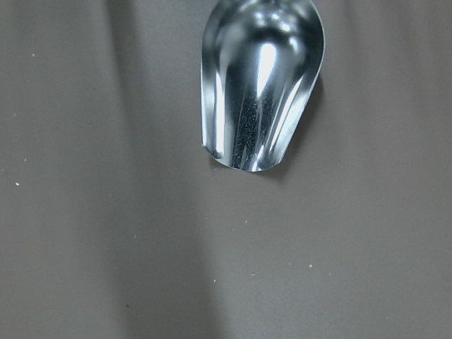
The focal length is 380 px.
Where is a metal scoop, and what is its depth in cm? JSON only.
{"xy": [263, 52], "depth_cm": 31.0}
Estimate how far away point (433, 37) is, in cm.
33.3
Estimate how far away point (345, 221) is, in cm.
34.1
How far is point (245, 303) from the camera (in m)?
0.35
